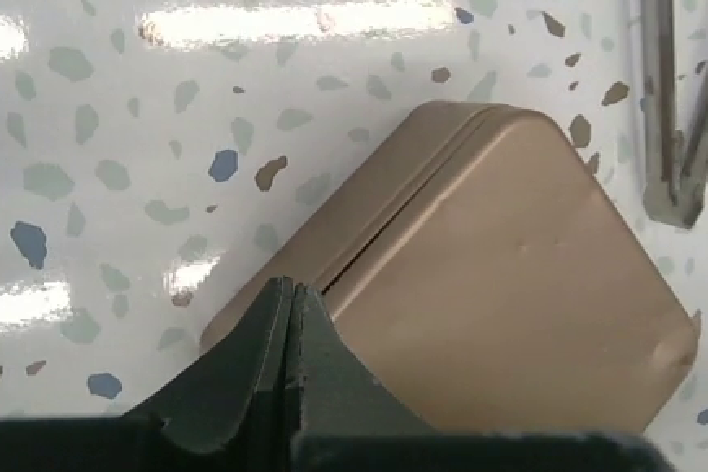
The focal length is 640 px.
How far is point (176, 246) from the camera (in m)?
0.289
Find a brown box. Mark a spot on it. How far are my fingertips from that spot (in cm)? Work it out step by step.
Where the fingertips would meet: at (292, 292), depth: about 14.8 cm
Brown box: at (477, 267), depth: about 25.6 cm
Ahead = object depth - fingertip depth = 25.6 - 14.8 = 10.8 cm
Right of the fingertips: about 6.9 cm
Down from the fingertips: about 0.8 cm
Distance = sqrt(ahead^2 + right^2 + down^2) = sqrt(10.8^2 + 6.9^2 + 0.8^2) = 12.8 cm
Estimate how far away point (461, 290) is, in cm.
25.5
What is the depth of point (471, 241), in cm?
25.2
